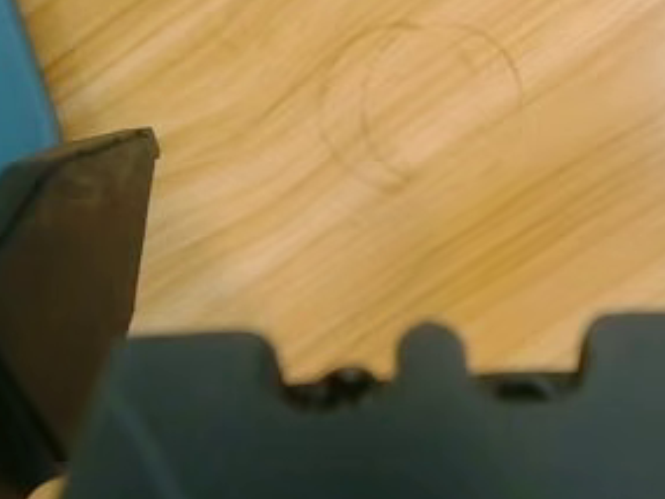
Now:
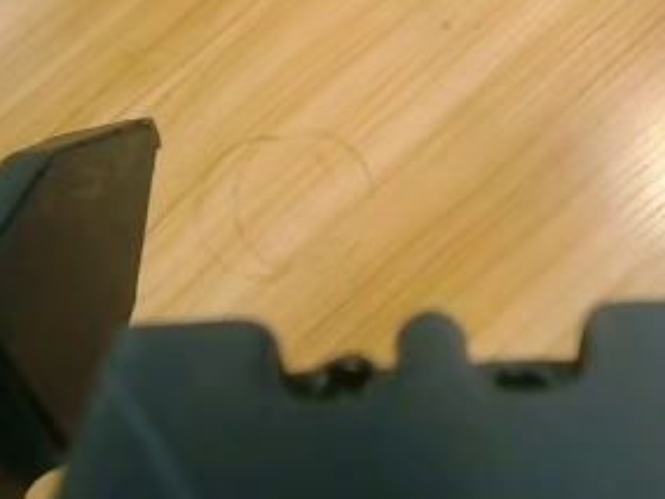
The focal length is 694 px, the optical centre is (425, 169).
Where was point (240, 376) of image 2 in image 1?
on the gripper
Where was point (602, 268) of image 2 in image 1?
out of view
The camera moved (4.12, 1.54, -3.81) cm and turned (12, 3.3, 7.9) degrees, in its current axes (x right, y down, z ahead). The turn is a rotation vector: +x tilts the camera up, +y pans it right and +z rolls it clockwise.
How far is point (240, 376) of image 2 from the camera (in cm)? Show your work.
Same point in image 1: it moves with the camera, so can't triangulate
Estimated depth ≈ 5.3 cm
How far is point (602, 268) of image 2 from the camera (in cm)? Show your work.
Same point in image 1: out of view, so can't triangulate
Estimated depth ≈ 26.9 cm
